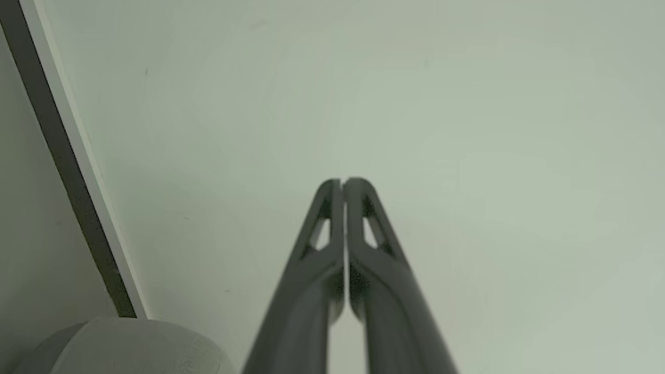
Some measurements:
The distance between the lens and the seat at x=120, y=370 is 623 millimetres.
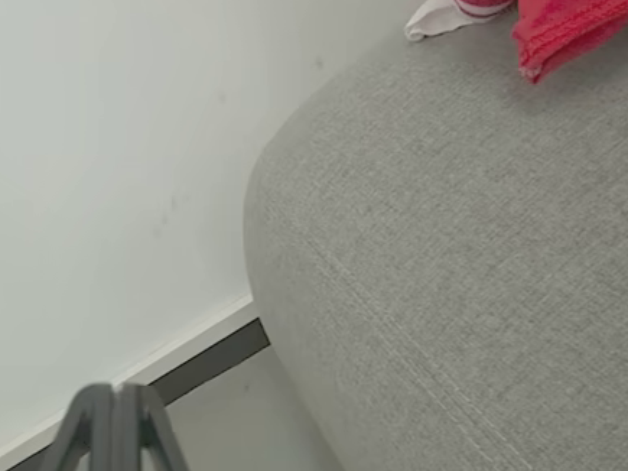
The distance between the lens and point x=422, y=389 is 276 millimetres.
